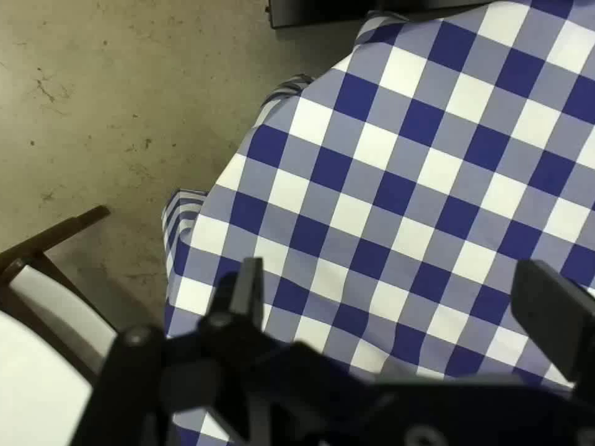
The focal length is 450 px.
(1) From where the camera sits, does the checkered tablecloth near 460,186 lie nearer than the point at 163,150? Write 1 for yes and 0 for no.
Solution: 1
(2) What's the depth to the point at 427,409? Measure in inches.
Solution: The depth of the point at 427,409 is 3 inches.
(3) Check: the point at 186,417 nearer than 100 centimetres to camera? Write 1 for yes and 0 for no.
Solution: 1
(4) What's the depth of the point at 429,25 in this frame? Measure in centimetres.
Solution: From the lens, the point at 429,25 is about 51 centimetres away.
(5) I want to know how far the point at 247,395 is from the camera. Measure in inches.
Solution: The point at 247,395 lies at roughly 4 inches from the camera.
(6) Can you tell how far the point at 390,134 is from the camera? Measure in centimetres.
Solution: The z-distance from the camera to the point at 390,134 is 54 centimetres.
